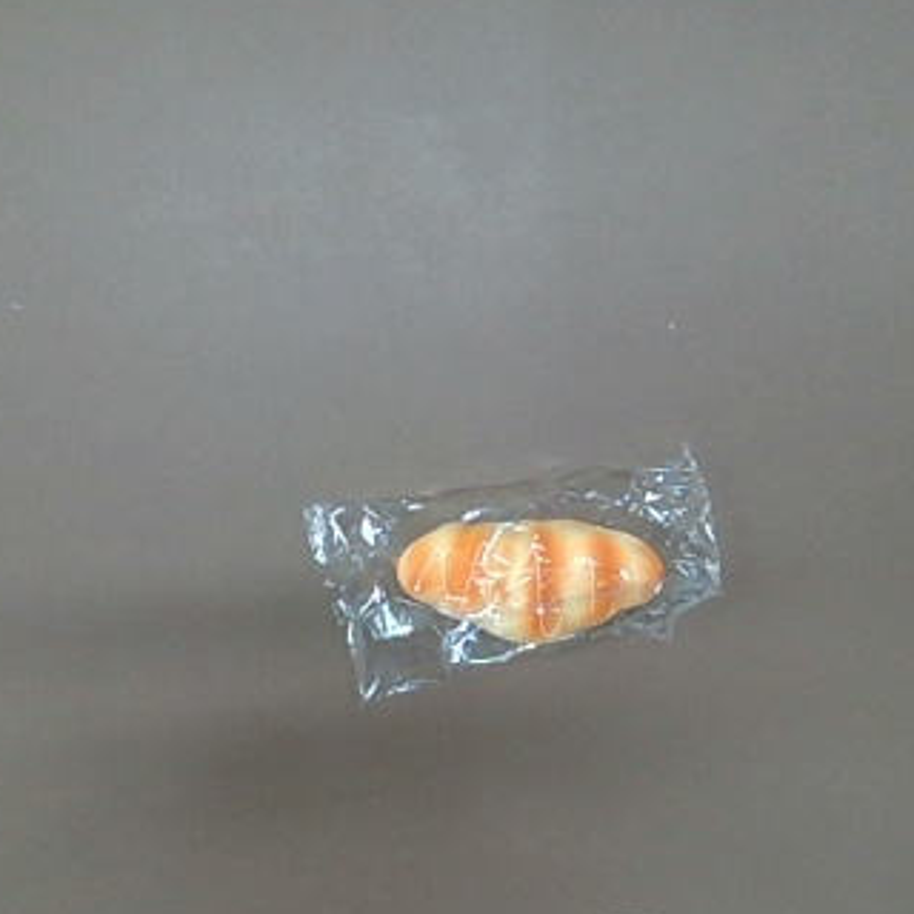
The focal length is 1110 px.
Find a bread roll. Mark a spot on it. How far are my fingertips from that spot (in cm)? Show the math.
Where the fingertips would meet: pixel (271, 881), depth ≈ 16.3 cm
Bread roll: pixel (524, 575), depth ≈ 53.8 cm
Ahead = object depth - fingertip depth = 53.8 - 16.3 = 37.5 cm
Right of the fingertips ≈ 9.5 cm
Down from the fingertips ≈ -2.9 cm
Straight-line distance = sqrt(ahead^2 + right^2 + down^2) = sqrt(37.5^2 + 9.5^2 + (-2.9)^2) = 38.8 cm
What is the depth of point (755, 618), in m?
0.568
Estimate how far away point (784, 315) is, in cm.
54.9
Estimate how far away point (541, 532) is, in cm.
54.4
